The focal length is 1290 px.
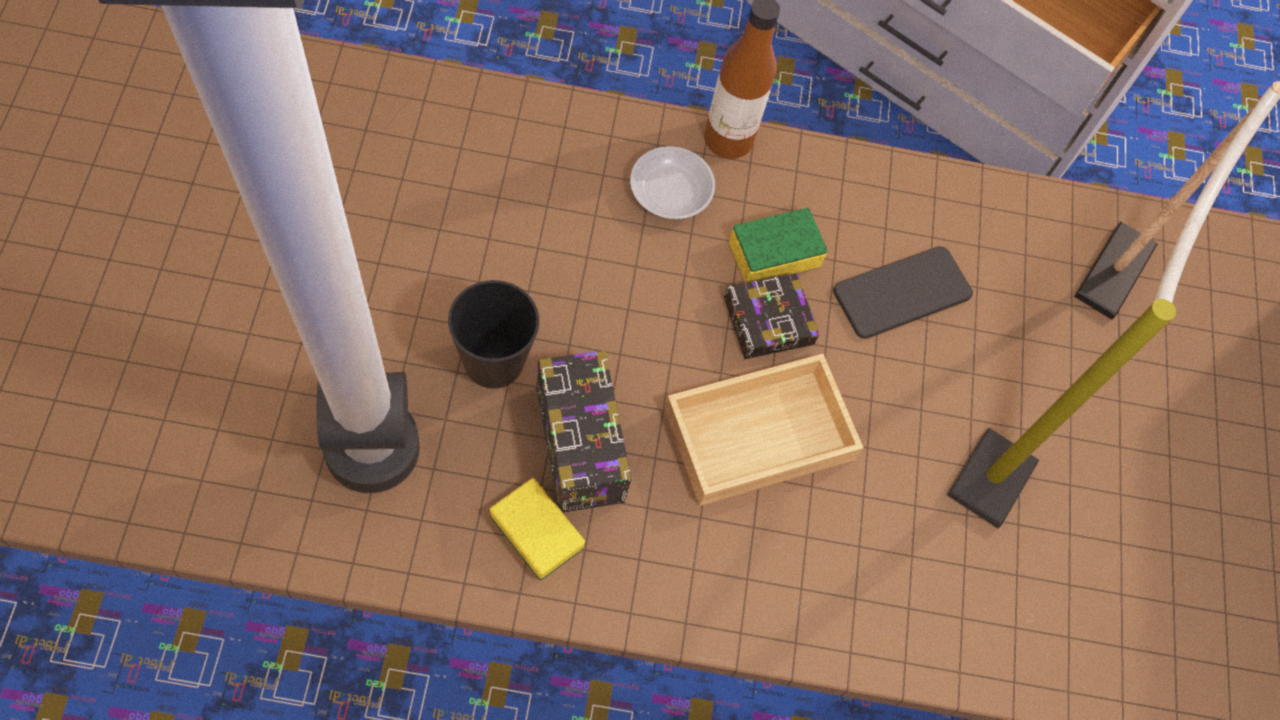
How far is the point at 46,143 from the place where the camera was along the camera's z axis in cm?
144.2

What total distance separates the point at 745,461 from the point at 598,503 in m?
0.165

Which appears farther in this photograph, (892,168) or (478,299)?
(892,168)

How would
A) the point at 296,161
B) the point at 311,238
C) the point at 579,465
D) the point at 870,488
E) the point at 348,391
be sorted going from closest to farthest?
the point at 296,161
the point at 311,238
the point at 348,391
the point at 579,465
the point at 870,488

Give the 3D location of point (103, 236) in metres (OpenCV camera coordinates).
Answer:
(-0.580, -0.134, 1.401)

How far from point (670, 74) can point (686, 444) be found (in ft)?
4.899

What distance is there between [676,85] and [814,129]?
11.65 inches

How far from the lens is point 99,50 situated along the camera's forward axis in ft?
4.926

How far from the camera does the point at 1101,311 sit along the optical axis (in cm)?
148.4

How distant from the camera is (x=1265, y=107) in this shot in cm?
120.2

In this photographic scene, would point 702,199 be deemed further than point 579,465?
Yes

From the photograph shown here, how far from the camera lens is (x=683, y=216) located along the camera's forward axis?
1464mm

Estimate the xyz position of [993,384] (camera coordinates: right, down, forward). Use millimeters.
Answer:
(392, 27, 1436)

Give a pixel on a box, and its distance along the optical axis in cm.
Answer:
(582, 431), 128.2 cm

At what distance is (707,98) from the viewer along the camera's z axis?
2.645 metres

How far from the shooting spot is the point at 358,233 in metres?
1.434

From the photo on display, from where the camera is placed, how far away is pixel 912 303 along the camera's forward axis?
4.790 ft

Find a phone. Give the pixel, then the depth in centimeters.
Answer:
(902, 292), 146.5 centimeters

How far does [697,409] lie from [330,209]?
66.7cm
